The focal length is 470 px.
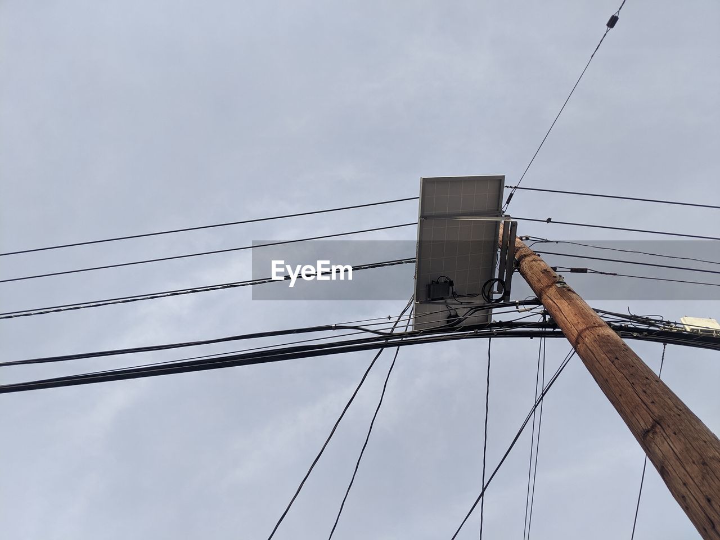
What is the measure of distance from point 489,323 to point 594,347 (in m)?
2.37

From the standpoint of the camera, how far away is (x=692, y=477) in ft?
8.62

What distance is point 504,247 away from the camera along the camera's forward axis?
6480 mm

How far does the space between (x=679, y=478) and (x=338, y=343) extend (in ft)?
11.9

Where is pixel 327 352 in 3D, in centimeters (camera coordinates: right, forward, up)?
(-38, 554, -98)

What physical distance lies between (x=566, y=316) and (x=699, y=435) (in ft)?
5.52

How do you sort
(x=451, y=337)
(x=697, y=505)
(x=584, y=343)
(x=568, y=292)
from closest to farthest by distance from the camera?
(x=697, y=505), (x=584, y=343), (x=568, y=292), (x=451, y=337)

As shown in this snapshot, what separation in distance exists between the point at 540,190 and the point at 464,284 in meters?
2.40

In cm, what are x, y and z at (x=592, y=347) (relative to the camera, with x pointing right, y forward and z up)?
(190, 383, -64)

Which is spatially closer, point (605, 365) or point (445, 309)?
point (605, 365)

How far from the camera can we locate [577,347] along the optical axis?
13.2ft

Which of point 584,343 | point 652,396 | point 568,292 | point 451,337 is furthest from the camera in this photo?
point 451,337

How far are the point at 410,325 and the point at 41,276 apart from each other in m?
5.61

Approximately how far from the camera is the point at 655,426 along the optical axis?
3.00 meters

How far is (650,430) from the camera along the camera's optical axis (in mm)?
3018

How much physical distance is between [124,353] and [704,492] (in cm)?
549

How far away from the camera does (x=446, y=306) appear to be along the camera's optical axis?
6730mm

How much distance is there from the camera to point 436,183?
6.19 metres

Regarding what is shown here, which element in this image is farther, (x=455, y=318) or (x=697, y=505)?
(x=455, y=318)

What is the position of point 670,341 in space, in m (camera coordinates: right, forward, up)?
(4.04, 6.11, -0.93)

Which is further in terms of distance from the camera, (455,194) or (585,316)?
(455,194)

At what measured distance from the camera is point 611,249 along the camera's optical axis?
8133 millimetres

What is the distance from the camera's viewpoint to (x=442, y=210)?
6.39m
